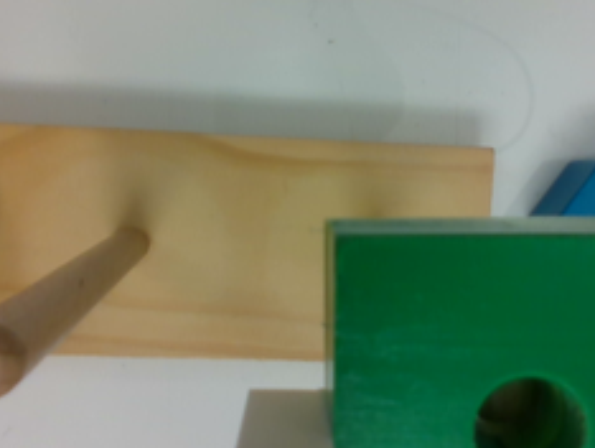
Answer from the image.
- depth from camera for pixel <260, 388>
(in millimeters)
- Roughly 322 mm.
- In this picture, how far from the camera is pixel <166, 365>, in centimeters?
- Roughly 31.8 cm.
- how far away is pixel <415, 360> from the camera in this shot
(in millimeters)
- Roughly 109 mm.
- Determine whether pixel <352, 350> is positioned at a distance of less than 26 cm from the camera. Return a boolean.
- True
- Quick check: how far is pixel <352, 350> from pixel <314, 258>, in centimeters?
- Roughly 19.0 cm.
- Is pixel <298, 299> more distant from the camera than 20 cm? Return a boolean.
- True
